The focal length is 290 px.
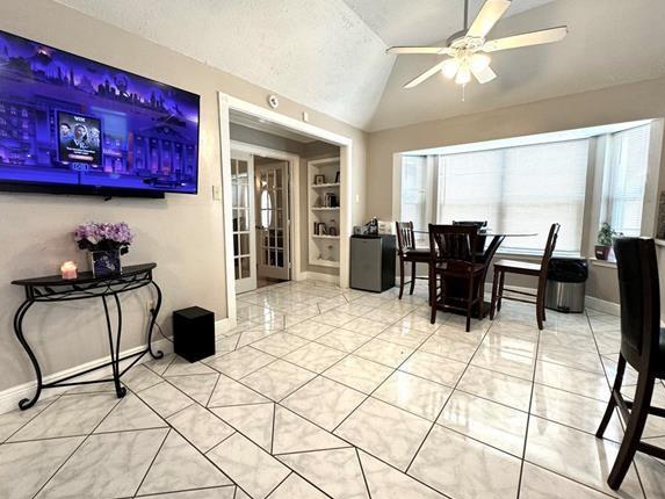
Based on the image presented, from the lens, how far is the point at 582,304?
11.0 feet

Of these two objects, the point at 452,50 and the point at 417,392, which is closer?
the point at 417,392

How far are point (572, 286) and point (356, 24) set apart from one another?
3.67 meters

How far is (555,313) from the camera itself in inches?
132

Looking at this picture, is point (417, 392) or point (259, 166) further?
point (259, 166)

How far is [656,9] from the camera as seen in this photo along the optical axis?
93.9 inches

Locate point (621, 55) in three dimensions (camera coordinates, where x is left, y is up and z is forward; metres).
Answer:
(-2.70, 1.82, 2.71)

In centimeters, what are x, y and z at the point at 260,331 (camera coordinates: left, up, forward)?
(71, -80, 282)

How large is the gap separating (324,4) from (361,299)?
3.17m

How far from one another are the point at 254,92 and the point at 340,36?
104 centimetres

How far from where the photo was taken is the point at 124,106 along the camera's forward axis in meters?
1.88

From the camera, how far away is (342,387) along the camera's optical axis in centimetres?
191

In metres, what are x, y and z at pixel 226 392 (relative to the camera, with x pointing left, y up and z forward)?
(0.68, -0.91, 1.85)

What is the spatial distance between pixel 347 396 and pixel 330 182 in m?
3.62

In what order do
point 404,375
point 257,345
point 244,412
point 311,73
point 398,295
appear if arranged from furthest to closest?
point 398,295
point 311,73
point 257,345
point 404,375
point 244,412

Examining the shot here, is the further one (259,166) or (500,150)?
(259,166)

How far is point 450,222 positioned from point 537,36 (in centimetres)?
296

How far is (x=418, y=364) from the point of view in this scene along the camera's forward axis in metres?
2.20

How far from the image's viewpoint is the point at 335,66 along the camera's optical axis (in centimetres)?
315

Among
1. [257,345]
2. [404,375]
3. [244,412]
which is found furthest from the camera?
[257,345]

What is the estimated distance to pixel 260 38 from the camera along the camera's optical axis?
96.5 inches

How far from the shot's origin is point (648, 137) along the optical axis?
3.05m

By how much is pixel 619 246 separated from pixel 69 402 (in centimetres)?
307
